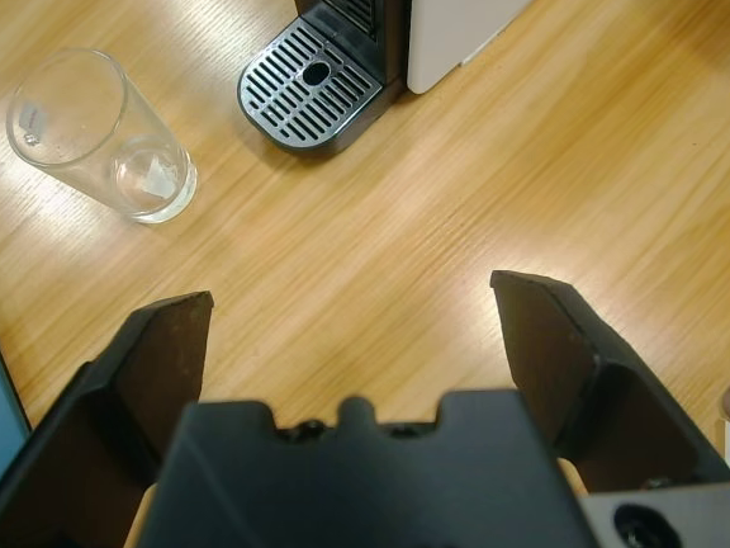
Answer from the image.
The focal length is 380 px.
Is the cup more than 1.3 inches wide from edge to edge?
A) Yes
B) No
A) Yes
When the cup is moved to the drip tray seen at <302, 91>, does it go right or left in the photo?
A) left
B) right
B) right
